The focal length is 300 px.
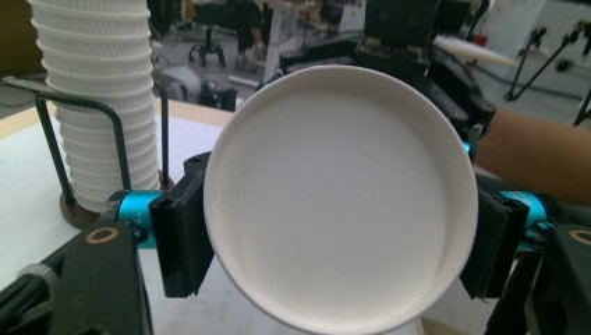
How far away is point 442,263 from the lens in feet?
0.250

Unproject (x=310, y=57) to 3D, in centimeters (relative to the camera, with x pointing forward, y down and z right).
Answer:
(20.6, -7.4, 1.0)

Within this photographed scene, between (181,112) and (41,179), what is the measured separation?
0.270 metres

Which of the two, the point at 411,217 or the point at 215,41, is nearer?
the point at 411,217

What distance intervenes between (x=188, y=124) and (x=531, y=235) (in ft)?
1.651

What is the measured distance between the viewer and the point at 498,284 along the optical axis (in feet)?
0.253

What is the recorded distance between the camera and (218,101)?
191.4 centimetres

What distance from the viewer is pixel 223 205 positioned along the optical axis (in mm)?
81

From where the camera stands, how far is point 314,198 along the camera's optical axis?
0.082m

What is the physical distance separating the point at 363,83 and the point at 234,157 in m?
0.040

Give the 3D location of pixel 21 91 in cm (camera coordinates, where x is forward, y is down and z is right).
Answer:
(182.3, -46.0, -166.3)

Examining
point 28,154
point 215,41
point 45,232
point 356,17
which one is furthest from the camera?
point 356,17

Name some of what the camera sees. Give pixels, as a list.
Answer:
- wire holder [49, 140]

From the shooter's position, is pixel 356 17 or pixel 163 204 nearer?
pixel 163 204

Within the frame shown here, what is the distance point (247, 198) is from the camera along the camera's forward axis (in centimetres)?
8.2

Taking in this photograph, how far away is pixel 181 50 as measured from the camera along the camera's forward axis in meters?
3.042

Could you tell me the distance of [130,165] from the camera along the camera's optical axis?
27.5 centimetres

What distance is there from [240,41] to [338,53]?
9.557ft
